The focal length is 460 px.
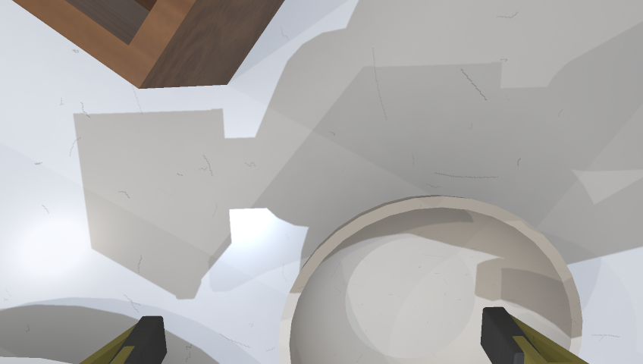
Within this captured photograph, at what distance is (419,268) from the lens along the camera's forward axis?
15.1 centimetres

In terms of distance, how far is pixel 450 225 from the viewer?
0.14 m

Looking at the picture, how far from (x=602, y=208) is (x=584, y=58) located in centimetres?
5.0

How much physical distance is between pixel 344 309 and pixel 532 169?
77 mm

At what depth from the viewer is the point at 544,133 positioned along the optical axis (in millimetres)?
147

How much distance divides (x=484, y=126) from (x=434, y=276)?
2.01 inches

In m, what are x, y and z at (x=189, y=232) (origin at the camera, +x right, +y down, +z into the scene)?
(-0.043, 0.016, 0.150)

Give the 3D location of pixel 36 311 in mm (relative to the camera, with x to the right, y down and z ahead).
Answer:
(-96, 43, 155)

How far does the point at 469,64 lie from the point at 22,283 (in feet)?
0.53

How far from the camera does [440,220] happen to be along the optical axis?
5.54 inches

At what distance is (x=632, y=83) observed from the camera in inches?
5.68

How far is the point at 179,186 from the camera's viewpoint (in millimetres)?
147

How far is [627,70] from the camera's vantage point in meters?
0.14

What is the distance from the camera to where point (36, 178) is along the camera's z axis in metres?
0.14
